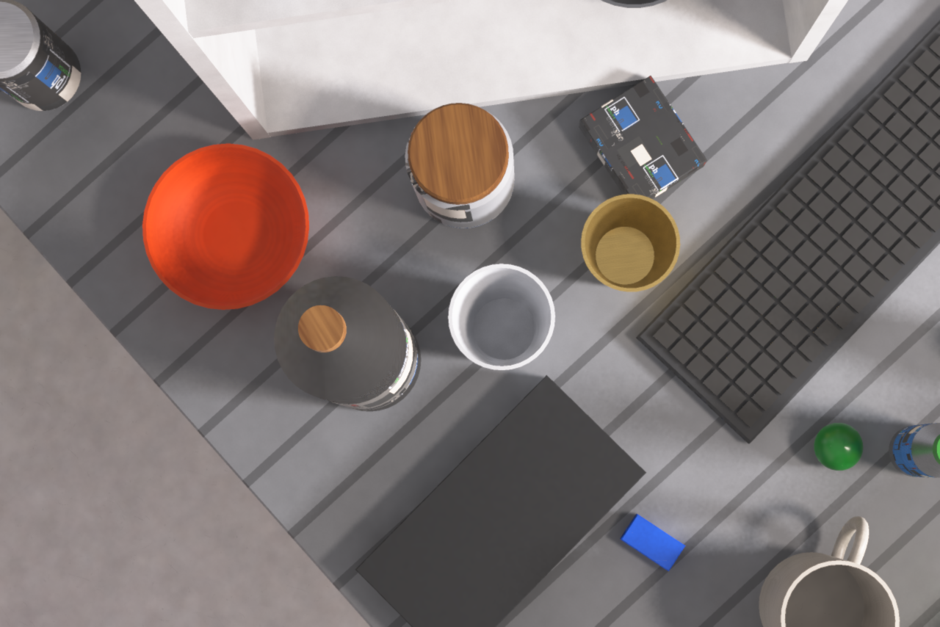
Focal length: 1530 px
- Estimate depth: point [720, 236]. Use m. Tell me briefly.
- Its depth is about 1.32 m.
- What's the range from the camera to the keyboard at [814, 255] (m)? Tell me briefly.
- The depth is 1.29 m.
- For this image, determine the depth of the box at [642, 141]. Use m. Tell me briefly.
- Maybe 1.30 m.
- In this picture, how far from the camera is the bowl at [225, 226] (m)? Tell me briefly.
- The bowl at [225, 226] sits about 1.33 m away.
